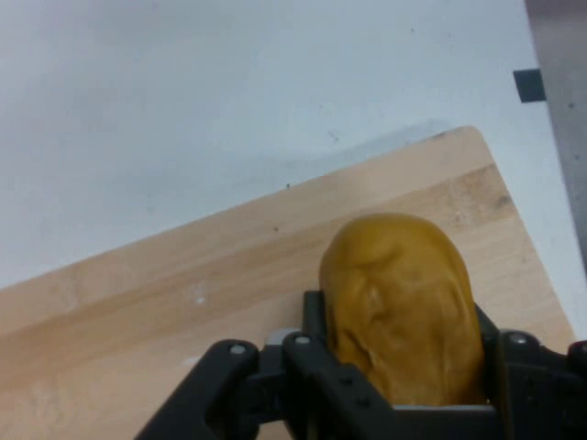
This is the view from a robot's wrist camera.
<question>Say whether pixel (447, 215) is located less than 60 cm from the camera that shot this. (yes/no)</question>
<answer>Yes.</answer>
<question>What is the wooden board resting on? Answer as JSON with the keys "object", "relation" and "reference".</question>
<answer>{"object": "wooden board", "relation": "on", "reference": "white surface"}</answer>
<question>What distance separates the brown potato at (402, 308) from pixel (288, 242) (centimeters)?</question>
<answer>11.4 cm.</answer>
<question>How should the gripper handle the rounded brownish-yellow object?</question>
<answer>Hold it firmly enough that its smooth, rounded surface doesn't slip, but don't squeeze harder than needed.</answer>
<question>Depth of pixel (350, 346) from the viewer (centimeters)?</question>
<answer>14.5 cm.</answer>
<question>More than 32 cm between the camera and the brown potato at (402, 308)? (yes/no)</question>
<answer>No.</answer>
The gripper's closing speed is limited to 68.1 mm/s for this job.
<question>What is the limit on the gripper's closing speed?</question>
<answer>The gripper's closing speed is limited to 68.1 mm/s.</answer>
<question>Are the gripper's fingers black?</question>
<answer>Yes, the gripper's fingers are black.</answer>
